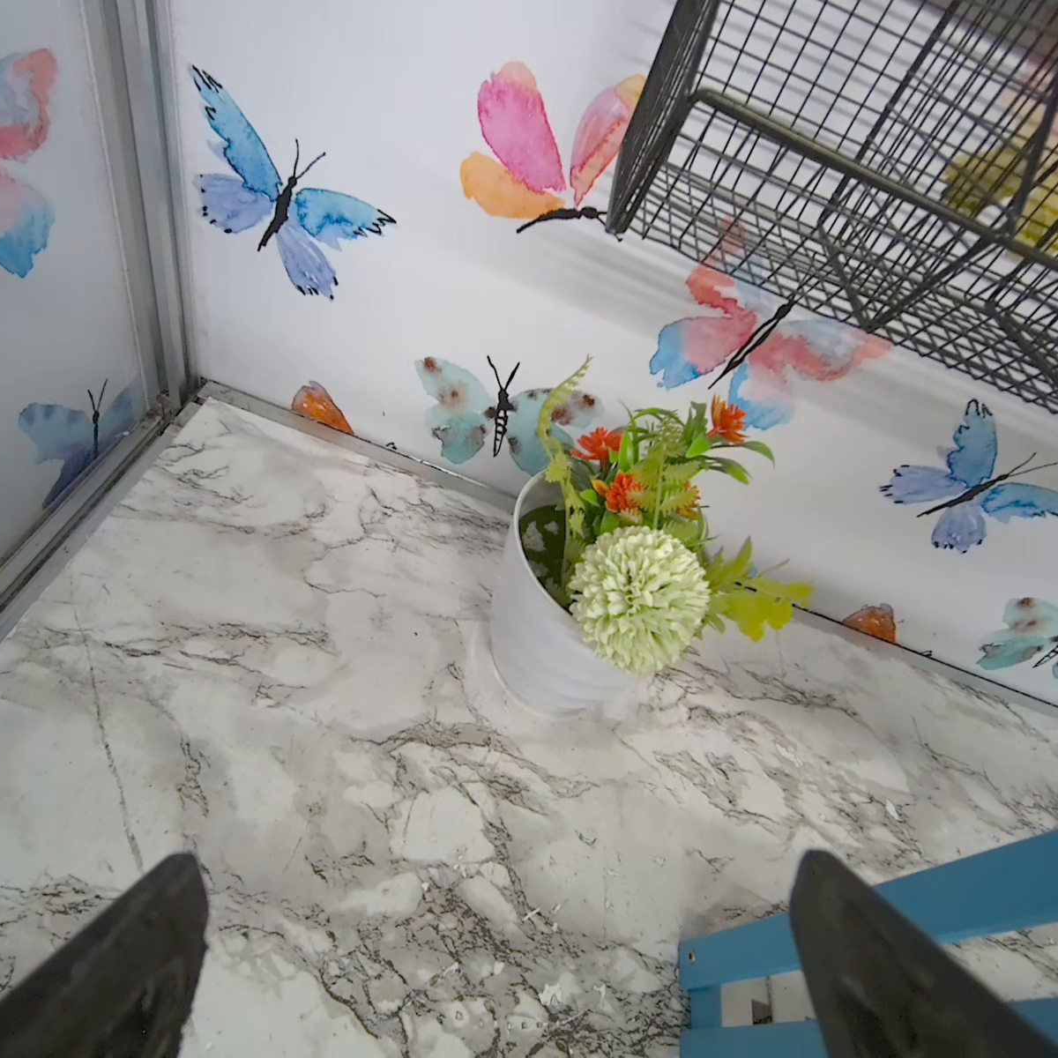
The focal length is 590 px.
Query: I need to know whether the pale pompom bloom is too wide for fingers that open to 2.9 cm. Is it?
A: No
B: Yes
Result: B
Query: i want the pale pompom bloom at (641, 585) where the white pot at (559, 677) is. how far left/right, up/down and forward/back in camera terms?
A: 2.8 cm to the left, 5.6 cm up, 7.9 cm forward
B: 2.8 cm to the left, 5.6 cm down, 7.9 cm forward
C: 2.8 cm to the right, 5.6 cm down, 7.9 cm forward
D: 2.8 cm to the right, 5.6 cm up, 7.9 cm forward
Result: B
